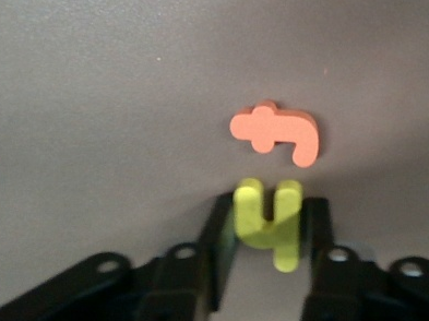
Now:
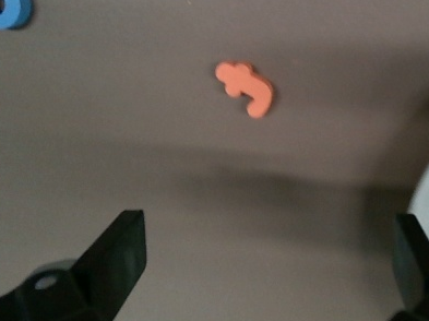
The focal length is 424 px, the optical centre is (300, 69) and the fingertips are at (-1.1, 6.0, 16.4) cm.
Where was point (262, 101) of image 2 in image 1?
[308, 142]
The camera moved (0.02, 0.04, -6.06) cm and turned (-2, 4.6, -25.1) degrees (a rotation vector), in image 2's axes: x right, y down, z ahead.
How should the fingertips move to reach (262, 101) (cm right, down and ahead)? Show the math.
In image 1: (308, 142)
Lens distortion: small
Without the rotation = (308, 142) rotated by (2, -4.6, 25.1) degrees = (246, 117)
Shift in x = 246 - 262 = -16 px
Pixels from centre = 246 - 300 = -54 px
Depth = (focal length * move right - pixels from centre * move ahead) / shift = (424 * 0.02 - (-54) * (-6.06)) / (-16) = (8.48 - 327.24) / (-16) = -318.76 / (-16) = 19.9 cm
Right of the camera = (x - centre x) * depth / focal length = (262 - 300) * 19.9 / 424 = -1.8 cm
Down from the camera = (y - centre y) * depth / focal length = (101 - 69) * 19.9 / 424 = 1.5 cm
Offset = (right, down, depth) - fingertips = (-1.8, 1.5, 19.9) - (-1.1, 6.0, 16.4) = (-0.7, -4.5, 3.5) cm
Would closing now pinch that exact spot? no
